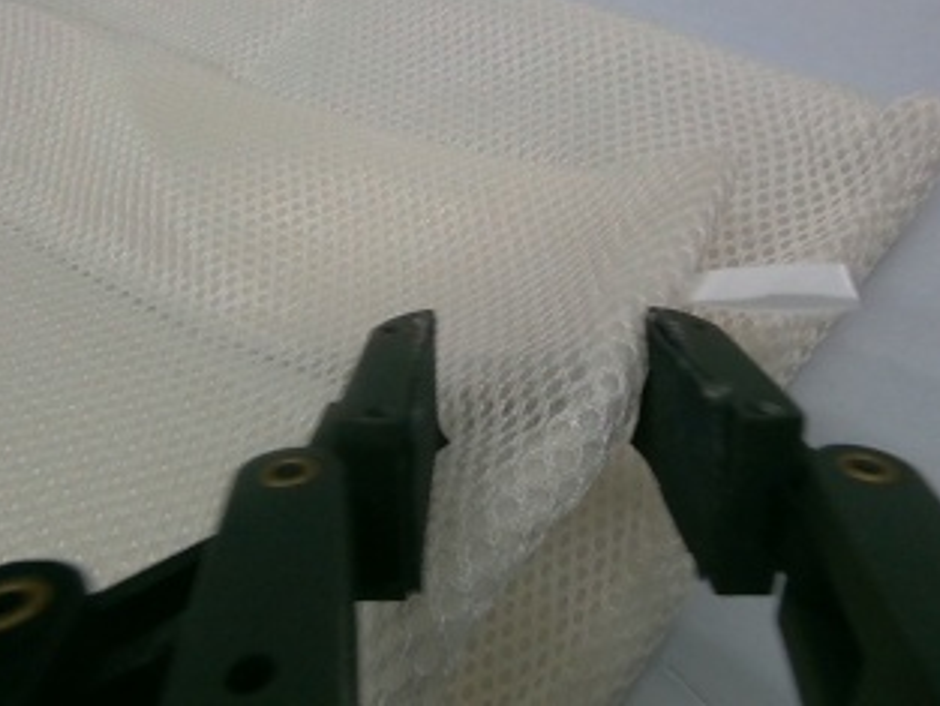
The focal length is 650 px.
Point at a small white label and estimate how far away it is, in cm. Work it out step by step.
Position in the image: (797, 286)
Edges: (695, 288), (854, 288)
Apparent size = 854 - 695 = 159 px
Physical size: about 2.9 cm
Distance from the camera = focal length * physical size / apparent size = 650 * 2.9 / 159 = 11.9 cm
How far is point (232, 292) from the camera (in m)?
0.173
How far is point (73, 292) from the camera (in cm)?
18.2
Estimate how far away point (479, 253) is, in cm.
16.5
